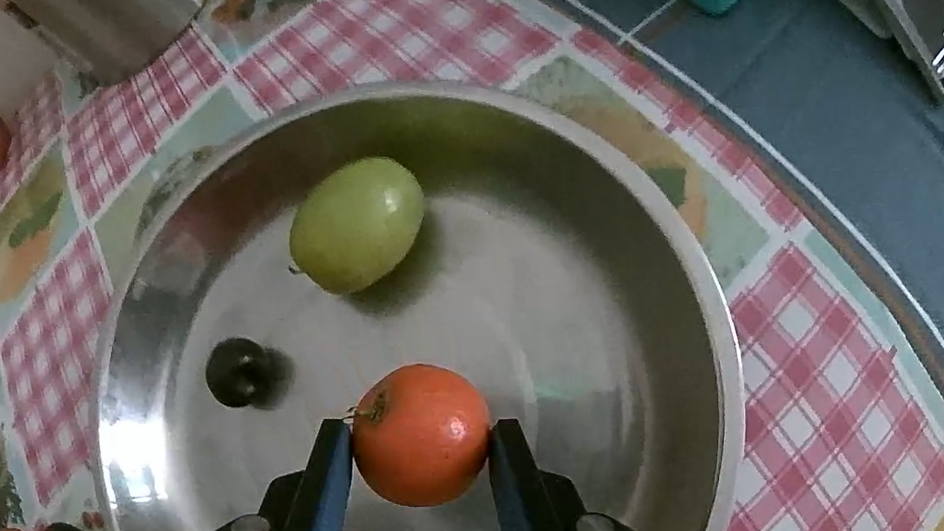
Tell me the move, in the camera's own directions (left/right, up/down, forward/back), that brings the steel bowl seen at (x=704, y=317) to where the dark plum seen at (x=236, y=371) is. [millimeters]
Left: 148mm, down: 22mm, forward: 56mm
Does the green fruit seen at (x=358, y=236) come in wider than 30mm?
Yes
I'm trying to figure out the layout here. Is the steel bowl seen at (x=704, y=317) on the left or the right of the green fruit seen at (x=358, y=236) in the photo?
Right
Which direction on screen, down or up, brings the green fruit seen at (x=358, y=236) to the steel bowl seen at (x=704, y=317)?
Down
